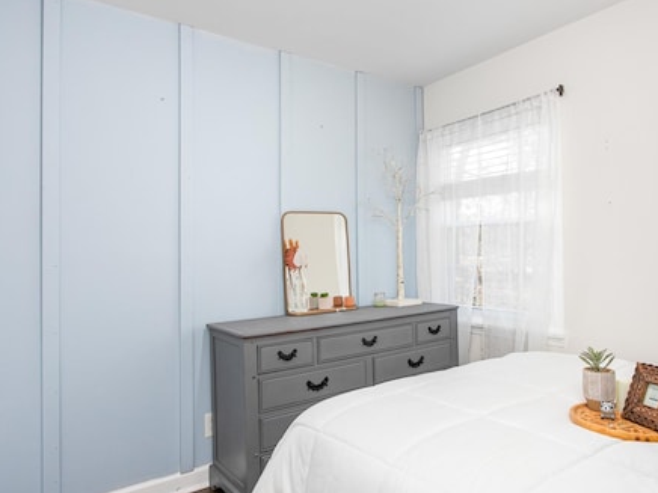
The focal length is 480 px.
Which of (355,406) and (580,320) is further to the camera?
(580,320)

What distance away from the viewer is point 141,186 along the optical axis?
2598mm

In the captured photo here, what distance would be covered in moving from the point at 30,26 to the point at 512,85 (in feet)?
8.35

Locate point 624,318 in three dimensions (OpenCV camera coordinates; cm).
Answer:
(153, 37, 230)

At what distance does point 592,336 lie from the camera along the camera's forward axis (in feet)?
8.00

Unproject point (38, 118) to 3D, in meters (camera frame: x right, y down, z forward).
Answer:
(-1.31, -0.58, 2.39)

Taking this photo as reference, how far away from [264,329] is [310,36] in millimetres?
1692

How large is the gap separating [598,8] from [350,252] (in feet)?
6.48

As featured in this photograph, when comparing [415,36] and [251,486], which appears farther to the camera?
[415,36]

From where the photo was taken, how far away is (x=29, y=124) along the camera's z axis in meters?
2.37

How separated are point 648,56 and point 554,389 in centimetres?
176

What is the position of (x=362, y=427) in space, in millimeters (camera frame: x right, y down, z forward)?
(101, 527, 1357)

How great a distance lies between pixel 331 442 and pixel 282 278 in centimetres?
167

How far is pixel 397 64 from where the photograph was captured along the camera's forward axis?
3.21 meters

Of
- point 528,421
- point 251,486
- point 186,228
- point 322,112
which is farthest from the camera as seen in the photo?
point 322,112

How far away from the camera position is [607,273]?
2386mm

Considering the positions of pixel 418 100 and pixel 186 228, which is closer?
pixel 186 228

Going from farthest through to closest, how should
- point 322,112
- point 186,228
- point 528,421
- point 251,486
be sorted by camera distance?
point 322,112
point 186,228
point 251,486
point 528,421

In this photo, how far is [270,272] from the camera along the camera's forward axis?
294cm

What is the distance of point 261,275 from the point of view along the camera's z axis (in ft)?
9.55

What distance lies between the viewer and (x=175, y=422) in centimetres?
262

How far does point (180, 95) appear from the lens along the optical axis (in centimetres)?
272

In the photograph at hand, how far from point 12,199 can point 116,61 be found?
84cm
